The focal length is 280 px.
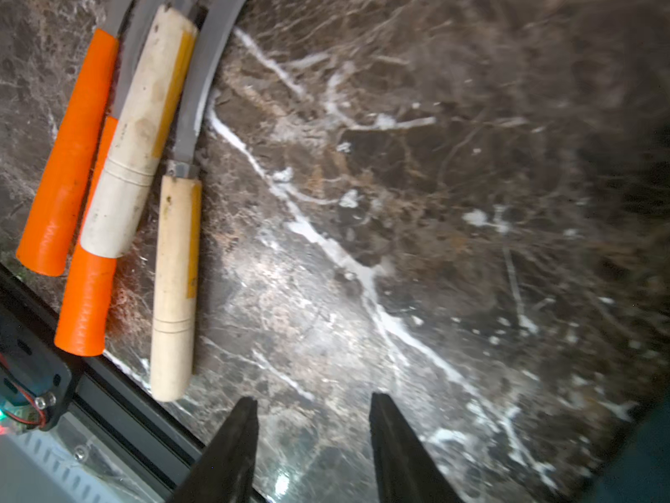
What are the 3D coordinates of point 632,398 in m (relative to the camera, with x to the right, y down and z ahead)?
(0.143, 0.067, 0.148)

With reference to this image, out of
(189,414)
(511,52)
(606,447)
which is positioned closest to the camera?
(511,52)

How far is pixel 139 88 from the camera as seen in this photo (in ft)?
0.450

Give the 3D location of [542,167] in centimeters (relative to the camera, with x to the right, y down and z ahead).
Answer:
(9.5, -3.7, 13.8)

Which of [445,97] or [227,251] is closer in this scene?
[445,97]

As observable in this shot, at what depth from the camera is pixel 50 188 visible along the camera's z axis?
0.527ft

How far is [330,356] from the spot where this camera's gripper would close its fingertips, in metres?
0.075

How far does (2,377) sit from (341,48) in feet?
1.047

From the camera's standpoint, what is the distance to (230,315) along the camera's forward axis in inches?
6.93

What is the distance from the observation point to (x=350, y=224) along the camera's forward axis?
0.509 ft

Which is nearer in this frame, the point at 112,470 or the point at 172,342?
the point at 172,342

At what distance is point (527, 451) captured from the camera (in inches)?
6.30

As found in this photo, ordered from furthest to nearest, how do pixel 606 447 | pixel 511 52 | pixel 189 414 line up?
pixel 189 414, pixel 606 447, pixel 511 52

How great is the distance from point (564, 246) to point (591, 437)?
9.4 centimetres

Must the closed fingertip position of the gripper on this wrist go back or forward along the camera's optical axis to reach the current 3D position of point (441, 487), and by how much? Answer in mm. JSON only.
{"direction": "back", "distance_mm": 34}

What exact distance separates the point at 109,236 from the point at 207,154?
69 mm

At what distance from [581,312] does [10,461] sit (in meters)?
0.439

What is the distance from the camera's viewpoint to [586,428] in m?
0.153

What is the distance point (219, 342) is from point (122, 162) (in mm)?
113

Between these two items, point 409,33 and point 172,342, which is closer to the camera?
point 409,33

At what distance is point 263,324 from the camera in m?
0.173

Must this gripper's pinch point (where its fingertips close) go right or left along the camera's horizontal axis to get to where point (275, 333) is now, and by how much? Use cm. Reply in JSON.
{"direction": "left", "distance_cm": 3.1}

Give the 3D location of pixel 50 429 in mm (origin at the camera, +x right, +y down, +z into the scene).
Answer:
(-230, 134, 210)

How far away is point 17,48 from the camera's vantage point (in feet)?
0.559

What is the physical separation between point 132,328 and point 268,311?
107 millimetres

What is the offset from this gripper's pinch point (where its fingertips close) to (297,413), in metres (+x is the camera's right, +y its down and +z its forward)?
(-0.018, 0.046, 0.084)

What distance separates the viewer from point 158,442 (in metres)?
0.200
